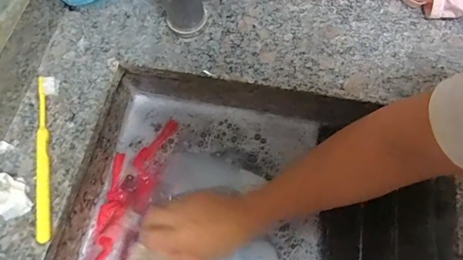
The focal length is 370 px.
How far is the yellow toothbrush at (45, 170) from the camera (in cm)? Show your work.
Edges: (46, 77), (42, 244)
Physical size parallel to the image plane ≈ 17.6 cm
Apparent size = sqrt((46 - 42)^2 + (244 - 77)^2) = 167 px
Depth = focal length * physical size / apparent size = 370 * 17.6 / 167 = 39.0 cm
